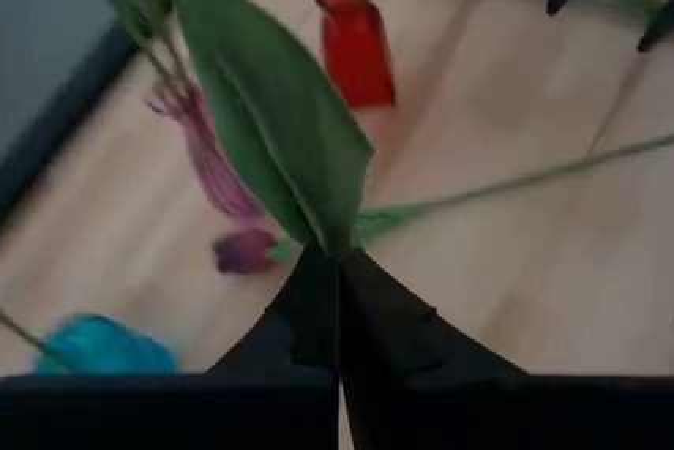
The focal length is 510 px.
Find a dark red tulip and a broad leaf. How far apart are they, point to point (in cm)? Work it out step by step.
Dark red tulip: pixel (245, 248), depth ≈ 36.9 cm
Broad leaf: pixel (321, 220), depth ≈ 10.3 cm
Difference in the image plane ≈ 5.6 cm
Depth difference = 36.9 - 10.3 = 26.6 cm
Distance = sqrt(difference in the image plane^2 + depth difference^2) = sqrt(5.6^2 + 26.6^2) = 27.2 cm
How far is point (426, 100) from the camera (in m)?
0.396
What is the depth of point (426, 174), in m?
0.374
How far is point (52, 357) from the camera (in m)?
0.302
